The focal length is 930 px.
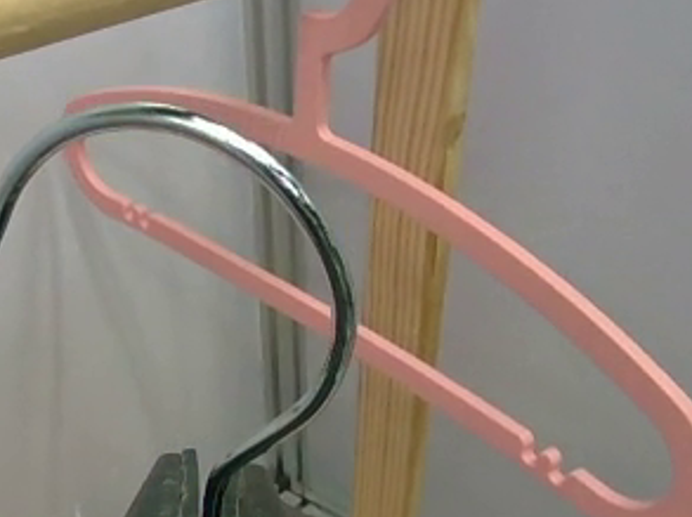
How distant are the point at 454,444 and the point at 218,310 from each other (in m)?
0.230

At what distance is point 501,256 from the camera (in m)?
0.363

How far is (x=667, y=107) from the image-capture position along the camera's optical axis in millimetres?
581

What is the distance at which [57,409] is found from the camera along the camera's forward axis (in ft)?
2.162

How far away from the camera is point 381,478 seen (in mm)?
592

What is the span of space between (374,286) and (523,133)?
180mm

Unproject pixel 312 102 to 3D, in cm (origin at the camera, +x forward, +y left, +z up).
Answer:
(41.0, 1.5, 6.6)

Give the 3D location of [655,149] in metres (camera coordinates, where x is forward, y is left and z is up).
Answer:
(0.594, -0.182, 0.063)

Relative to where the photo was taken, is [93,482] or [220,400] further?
[220,400]

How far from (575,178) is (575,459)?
0.724 feet

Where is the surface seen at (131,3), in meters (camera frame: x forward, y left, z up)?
(0.310, 0.071, 0.084)

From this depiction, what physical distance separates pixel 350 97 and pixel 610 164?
20.1 centimetres

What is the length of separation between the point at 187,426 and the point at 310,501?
173 millimetres

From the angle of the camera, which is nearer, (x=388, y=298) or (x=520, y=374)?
(x=388, y=298)

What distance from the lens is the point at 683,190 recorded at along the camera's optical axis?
0.593m

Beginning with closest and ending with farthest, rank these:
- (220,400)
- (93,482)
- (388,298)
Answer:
(388,298) < (93,482) < (220,400)

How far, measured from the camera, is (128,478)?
748 millimetres

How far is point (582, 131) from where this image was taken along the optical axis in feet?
2.025

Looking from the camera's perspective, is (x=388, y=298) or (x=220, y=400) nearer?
(x=388, y=298)

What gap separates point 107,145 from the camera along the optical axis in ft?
2.079

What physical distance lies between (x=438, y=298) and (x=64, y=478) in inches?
13.80

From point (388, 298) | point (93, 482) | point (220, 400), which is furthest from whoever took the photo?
point (220, 400)

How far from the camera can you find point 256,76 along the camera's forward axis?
72.2 centimetres
